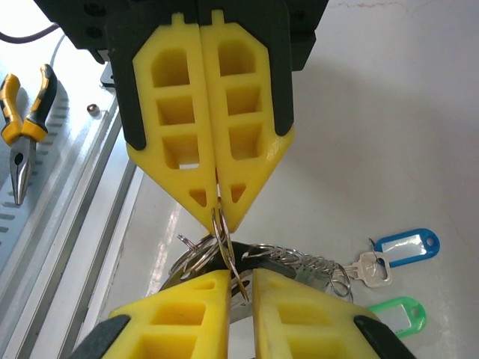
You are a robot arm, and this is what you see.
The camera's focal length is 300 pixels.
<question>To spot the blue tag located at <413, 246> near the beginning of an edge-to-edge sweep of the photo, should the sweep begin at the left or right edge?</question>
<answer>right</answer>
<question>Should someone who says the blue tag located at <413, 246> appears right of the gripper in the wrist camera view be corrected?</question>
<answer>no</answer>
